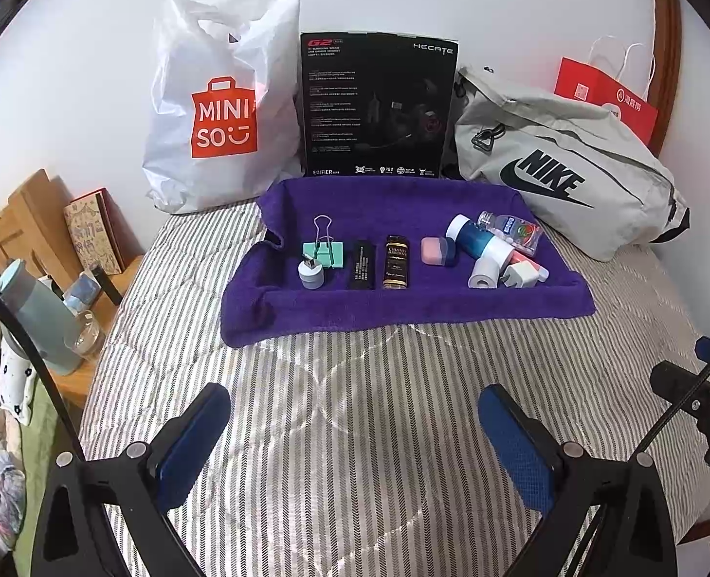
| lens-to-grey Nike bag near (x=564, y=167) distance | 31.0 cm |
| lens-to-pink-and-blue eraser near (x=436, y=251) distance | 30.4 cm |
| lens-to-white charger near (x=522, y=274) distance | 27.3 cm |
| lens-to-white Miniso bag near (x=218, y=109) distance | 28.0 cm |
